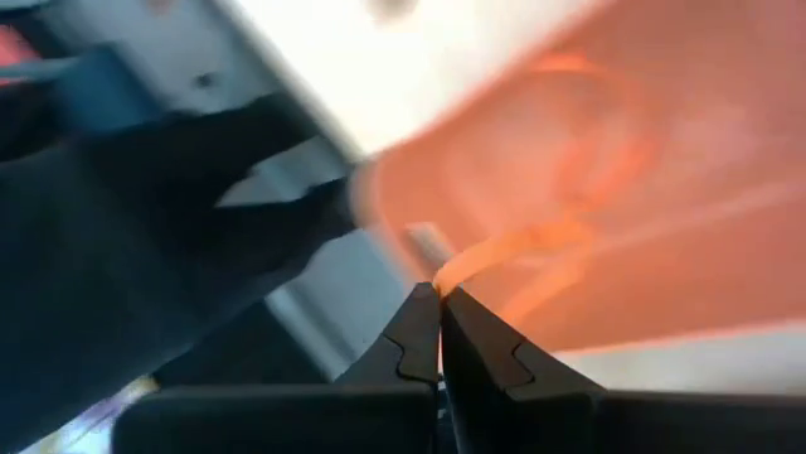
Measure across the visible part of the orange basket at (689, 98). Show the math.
True span ≈ 11.9 cm
Edges: (582, 24), (582, 348)
Span in pixels = 348 − 24 = 324 px
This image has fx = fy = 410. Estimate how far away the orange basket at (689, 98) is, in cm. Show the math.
Distance from the camera = focal length × true span / span in pixels = 410 × 11.9 / 324 = 15.1 cm
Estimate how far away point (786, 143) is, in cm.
13.3
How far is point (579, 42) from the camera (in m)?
0.151
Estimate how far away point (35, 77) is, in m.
1.048
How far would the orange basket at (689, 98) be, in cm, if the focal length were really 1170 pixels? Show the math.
Distance from the camera = focal length × true span / span in pixels = 1170 × 11.9 / 324 = 43.0 cm
